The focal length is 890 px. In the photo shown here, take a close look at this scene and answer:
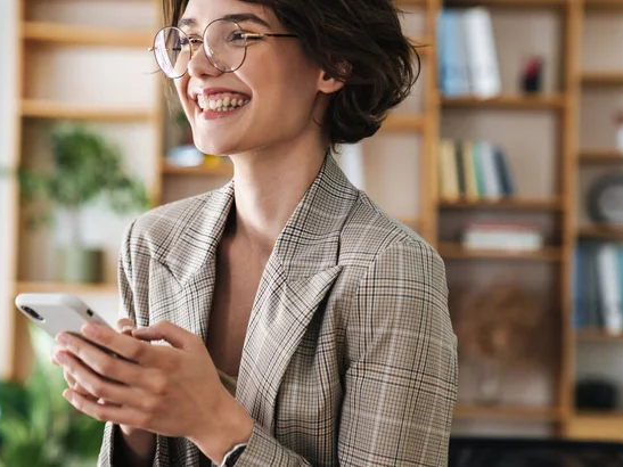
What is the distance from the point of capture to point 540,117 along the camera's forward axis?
14.4 ft

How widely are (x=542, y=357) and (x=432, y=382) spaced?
3274mm

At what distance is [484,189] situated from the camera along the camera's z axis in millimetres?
4189

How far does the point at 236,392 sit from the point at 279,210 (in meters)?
0.24

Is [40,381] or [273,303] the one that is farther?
[40,381]

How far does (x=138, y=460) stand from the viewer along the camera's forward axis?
113cm

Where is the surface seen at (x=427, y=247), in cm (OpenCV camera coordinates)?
(14, 2, 108)

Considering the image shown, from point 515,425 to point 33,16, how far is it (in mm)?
3074

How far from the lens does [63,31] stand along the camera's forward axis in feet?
13.2

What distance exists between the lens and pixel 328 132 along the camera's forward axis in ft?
3.99

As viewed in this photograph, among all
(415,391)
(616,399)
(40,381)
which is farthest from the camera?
(616,399)

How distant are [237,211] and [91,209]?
3188 mm

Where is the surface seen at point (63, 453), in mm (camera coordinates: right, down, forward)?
(-983, 873, 3532)

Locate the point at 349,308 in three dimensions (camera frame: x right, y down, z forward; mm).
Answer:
(44, 88, 1050)

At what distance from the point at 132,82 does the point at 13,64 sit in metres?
0.55

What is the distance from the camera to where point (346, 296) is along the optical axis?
41.4 inches

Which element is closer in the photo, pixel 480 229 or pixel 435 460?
pixel 435 460

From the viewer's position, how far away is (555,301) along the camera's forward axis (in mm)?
4377

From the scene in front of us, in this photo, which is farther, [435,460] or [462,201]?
[462,201]

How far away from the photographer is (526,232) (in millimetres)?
4171

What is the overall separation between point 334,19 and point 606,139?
142 inches

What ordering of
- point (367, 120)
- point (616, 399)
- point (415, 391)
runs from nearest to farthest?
point (415, 391), point (367, 120), point (616, 399)

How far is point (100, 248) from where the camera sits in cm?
412
